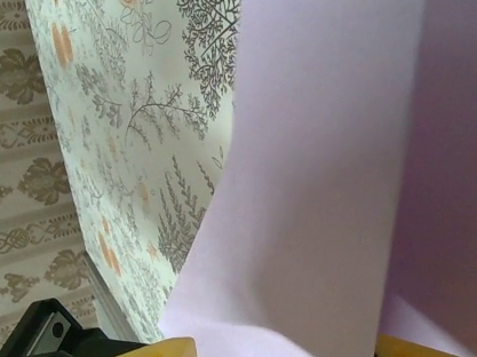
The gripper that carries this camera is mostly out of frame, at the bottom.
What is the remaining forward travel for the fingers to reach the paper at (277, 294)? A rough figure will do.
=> 0.01 m
